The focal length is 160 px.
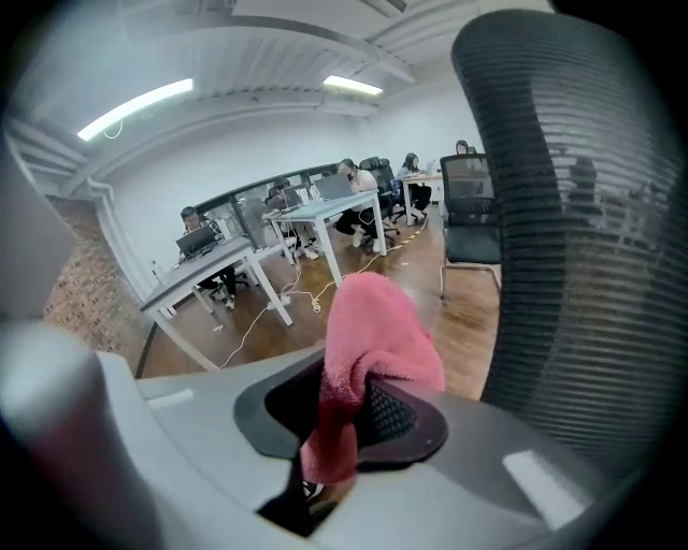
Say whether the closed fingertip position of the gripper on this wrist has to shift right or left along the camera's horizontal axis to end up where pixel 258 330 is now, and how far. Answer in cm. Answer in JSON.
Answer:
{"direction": "left", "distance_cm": 76.3}

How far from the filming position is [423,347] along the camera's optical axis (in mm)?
90

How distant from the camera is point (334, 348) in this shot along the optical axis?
0.08 metres

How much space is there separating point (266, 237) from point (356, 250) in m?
1.96

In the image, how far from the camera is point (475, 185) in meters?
0.88

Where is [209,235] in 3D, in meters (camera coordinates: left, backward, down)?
(1.329, -1.302, -0.344)

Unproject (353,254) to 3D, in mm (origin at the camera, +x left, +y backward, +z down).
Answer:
(-108, -2102, -220)

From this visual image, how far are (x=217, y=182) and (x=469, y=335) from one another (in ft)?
12.13

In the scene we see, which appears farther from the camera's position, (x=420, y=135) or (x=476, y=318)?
(x=420, y=135)

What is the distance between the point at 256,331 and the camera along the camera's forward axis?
4.241 ft

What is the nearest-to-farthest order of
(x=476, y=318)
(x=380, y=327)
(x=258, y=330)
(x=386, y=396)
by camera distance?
(x=386, y=396)
(x=380, y=327)
(x=476, y=318)
(x=258, y=330)

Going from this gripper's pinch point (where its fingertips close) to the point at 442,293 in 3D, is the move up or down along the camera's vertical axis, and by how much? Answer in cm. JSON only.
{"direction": "down", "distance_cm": 11.6}

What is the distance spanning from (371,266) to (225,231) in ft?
5.05

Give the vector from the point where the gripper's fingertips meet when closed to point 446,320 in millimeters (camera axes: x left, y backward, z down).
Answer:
(-676, -836, 275)

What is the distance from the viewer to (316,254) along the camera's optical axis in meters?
2.34

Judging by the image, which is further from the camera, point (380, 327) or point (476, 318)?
point (476, 318)

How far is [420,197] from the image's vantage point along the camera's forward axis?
93.65 inches

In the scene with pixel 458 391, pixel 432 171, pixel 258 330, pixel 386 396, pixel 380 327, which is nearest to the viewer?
pixel 386 396

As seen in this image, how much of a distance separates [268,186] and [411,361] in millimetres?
3528

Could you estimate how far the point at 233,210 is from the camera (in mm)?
2522

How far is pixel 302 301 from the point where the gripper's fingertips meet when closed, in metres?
1.49

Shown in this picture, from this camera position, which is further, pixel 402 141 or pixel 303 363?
pixel 402 141

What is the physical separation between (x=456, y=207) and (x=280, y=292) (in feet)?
6.04

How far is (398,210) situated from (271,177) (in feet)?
8.13

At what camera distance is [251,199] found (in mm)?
2662

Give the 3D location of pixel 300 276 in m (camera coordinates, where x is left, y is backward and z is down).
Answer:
(0.544, -1.950, 0.071)

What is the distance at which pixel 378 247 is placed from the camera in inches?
76.42
